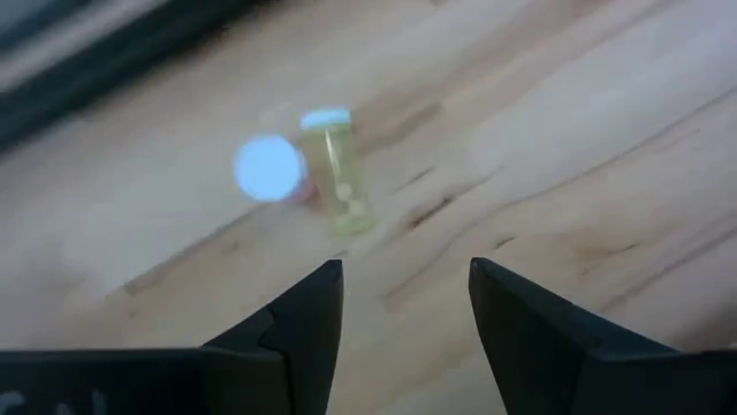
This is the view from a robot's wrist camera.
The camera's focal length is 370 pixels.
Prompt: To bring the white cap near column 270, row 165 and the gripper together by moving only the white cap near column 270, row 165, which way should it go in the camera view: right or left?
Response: Right.

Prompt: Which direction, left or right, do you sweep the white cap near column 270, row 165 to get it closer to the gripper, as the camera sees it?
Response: Right.

